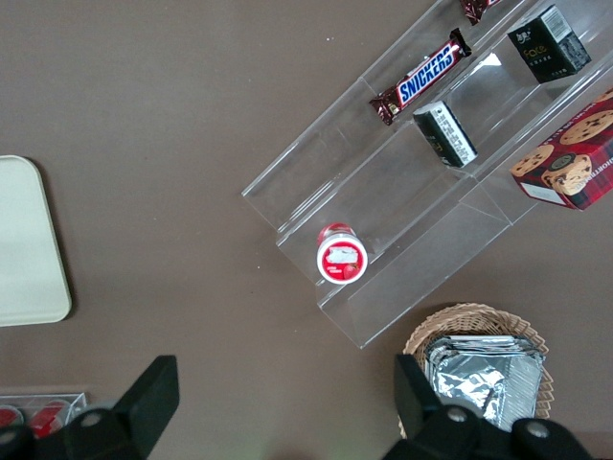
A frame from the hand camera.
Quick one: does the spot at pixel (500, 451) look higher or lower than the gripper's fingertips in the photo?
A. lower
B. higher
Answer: A. lower
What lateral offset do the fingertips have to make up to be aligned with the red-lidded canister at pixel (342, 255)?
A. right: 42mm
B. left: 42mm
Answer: A. right: 42mm
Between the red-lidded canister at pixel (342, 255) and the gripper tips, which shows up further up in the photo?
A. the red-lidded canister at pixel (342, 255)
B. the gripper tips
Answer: A. the red-lidded canister at pixel (342, 255)
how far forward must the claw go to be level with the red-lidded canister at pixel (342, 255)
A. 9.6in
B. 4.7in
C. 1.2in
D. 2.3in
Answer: A. 9.6in
